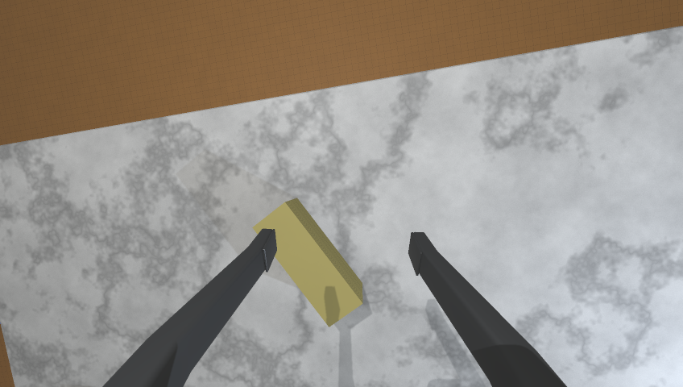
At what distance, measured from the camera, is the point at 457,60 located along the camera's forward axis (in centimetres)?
102.4

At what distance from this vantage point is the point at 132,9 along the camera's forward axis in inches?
43.55

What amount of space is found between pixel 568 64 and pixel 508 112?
8.2 centimetres

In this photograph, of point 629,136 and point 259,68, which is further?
point 259,68

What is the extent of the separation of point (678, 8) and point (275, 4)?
157.2cm

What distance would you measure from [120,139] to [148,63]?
1096mm

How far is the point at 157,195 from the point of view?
1.094 feet

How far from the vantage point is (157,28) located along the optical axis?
3.622 feet

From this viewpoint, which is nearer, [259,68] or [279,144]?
[279,144]

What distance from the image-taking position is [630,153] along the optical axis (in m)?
0.288

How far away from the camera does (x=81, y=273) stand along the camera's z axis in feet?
1.146

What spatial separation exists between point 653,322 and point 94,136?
0.741m

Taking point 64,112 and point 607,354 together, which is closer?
point 607,354

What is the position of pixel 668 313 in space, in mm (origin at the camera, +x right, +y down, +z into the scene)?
(388, 142, 297)

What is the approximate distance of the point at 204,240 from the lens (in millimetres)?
333

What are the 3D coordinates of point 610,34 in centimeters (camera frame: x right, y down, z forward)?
(105.3, -62.2, 97.7)

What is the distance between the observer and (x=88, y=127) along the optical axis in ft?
3.802
